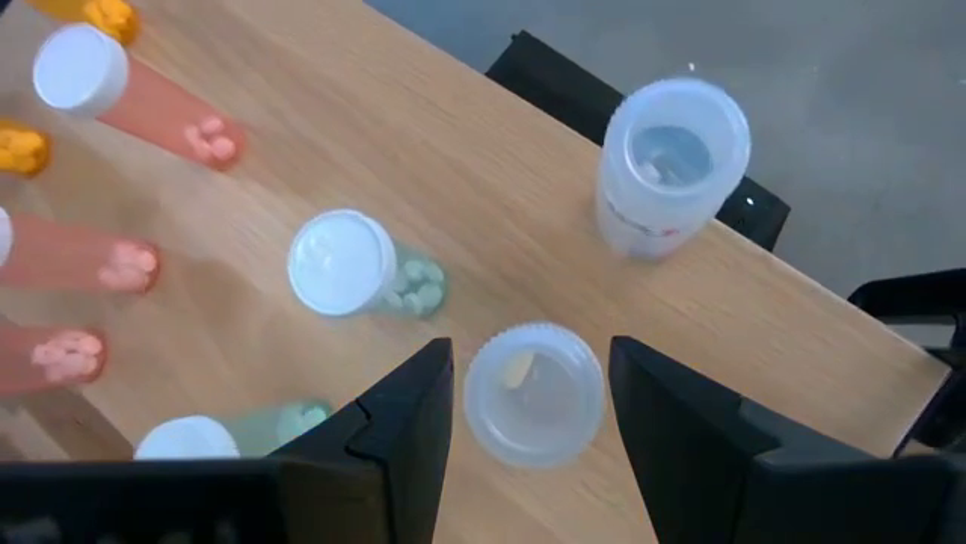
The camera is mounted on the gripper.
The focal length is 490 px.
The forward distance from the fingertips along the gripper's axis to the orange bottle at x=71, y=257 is 6.0 cm.
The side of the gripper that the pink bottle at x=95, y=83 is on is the left.
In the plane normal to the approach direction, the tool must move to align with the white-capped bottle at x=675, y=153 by 3.1 cm to the right and 4.2 cm up.
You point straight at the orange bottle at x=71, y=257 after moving 15.4 cm to the left and 0.2 cm up.
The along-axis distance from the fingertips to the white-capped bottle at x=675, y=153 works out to 1.9 cm.
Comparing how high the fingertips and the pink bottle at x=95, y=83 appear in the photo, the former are lower.
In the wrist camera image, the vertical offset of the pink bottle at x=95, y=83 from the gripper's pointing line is 5.7 cm up.
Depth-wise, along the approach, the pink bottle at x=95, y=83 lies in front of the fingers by 5.4 cm.
